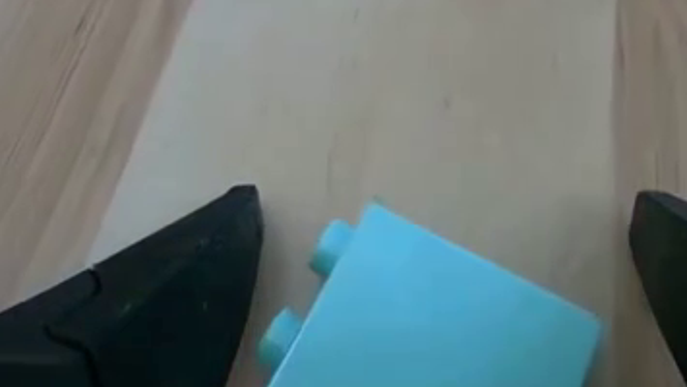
Prompt: What distance is the light-blue block from the robot's fingertips, in inches? Format: JSON
Response: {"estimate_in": 1.2}

